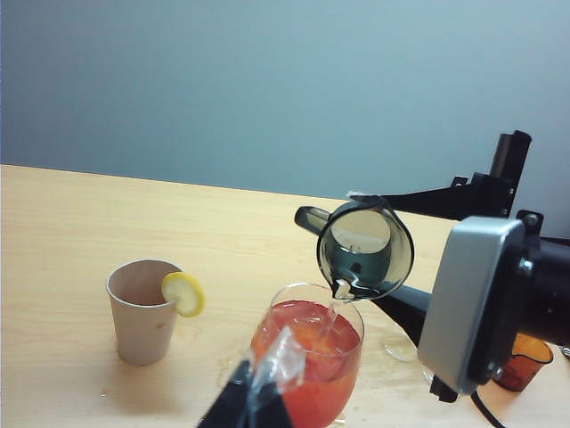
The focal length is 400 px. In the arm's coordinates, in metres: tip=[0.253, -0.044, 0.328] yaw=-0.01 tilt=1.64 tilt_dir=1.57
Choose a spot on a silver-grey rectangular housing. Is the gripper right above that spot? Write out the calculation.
Silver-grey rectangular housing: at (468, 298)
Spot straight below the gripper: below the image
Error right in the image: about 0.081 m
Error up in the image: about 0.063 m
Image right, in the arm's axes = (cos(yaw), sin(yaw)) = (cos(-0.01), sin(-0.01)) = (1.000, -0.010)
Image up, in the arm's axes = (-sin(yaw), cos(yaw)) = (0.010, 1.000)
Move = error right * image right + error up * image up = 0.081 * (1.000, -0.010) + 0.063 * (0.010, 1.000) = (0.082, 0.062) m
Target = tip + move = (0.253, -0.044) + (0.082, 0.062) = (0.335, 0.018) m
Length of the move = sqrt(0.082^2 + 0.062^2) = 0.103 m
Lined up (within 0.02 m)? 0.103 >= 0.02, so no
